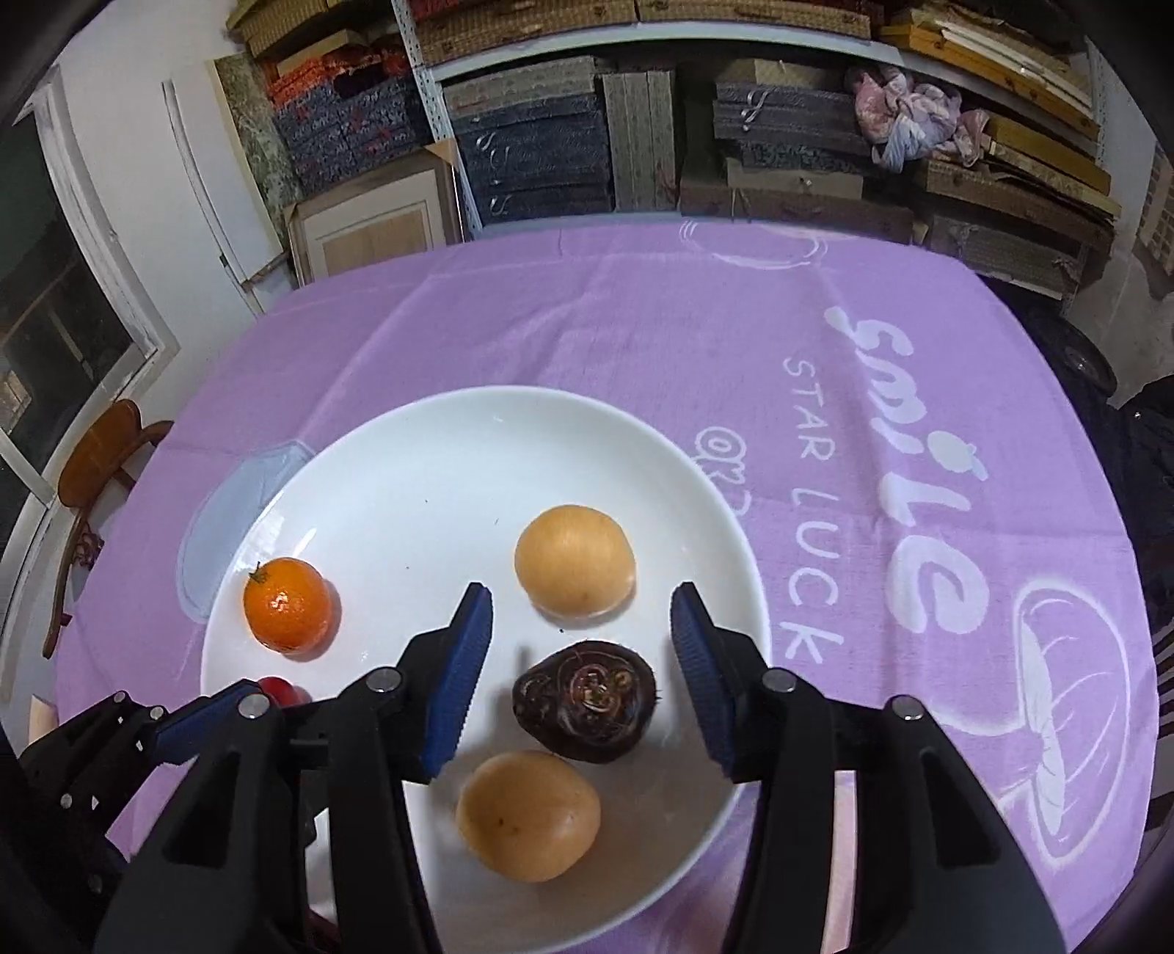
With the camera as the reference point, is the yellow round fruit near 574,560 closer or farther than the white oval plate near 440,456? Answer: closer
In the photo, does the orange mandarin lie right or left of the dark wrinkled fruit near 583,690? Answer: left
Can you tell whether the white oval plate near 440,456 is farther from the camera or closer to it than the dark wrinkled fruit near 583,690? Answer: farther
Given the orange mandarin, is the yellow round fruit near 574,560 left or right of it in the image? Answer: right
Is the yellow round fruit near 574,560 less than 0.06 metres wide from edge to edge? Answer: yep
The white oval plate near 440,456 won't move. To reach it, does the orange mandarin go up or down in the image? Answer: up
